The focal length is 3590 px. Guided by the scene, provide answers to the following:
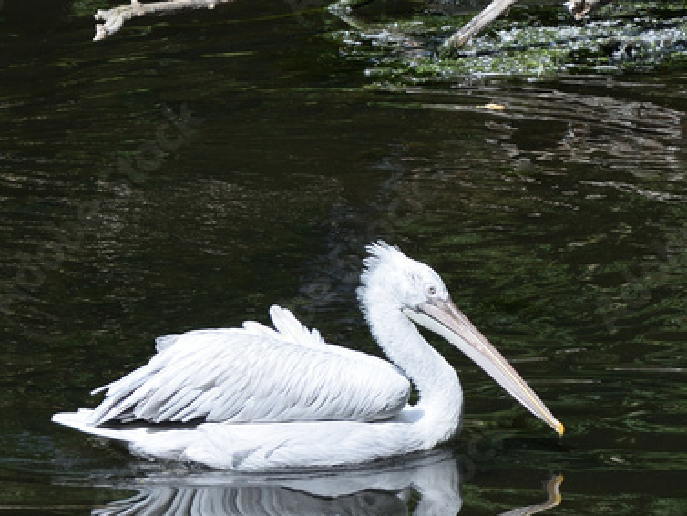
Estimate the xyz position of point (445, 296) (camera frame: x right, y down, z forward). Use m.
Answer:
(0.28, 0.11, 10.02)

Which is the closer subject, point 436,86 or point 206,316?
point 206,316

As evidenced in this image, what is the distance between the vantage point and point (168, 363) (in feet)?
31.3

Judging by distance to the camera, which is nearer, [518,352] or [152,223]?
[518,352]

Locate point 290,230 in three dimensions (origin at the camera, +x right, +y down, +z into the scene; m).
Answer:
(-0.19, -0.10, 12.86)

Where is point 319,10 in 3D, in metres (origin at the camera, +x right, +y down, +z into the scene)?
(-0.13, -1.32, 19.13)

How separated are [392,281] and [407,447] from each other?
559 mm

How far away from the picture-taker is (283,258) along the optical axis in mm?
12356

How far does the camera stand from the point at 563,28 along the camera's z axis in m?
18.4

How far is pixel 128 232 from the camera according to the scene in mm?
12701

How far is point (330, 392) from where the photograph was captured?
964cm

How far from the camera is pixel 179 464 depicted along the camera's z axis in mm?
9680

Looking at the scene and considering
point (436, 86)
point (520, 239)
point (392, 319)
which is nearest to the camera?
point (392, 319)

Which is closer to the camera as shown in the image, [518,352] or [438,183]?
[518,352]

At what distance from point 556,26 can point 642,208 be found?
5.47 meters

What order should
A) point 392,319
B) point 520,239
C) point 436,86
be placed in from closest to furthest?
point 392,319 < point 520,239 < point 436,86

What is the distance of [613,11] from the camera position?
19.0m

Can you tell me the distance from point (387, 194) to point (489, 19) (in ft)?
10.3

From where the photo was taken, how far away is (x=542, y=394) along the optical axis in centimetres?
1019

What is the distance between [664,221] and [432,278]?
9.82 ft

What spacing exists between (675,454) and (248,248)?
3.46m

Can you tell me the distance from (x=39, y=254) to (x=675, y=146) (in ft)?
11.2

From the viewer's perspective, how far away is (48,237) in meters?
12.6
